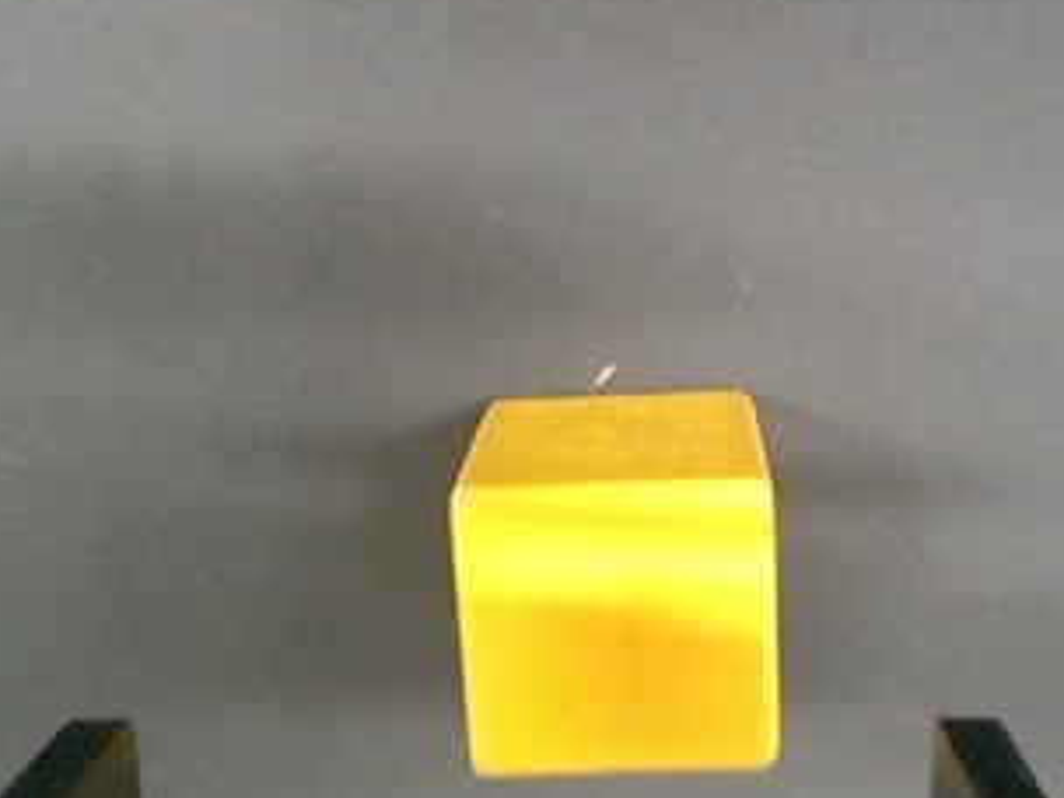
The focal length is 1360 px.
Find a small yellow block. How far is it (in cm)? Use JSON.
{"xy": [607, 512], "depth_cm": 20.9}
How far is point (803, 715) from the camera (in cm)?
27.1
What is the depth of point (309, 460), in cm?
26.2
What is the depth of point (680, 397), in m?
0.254
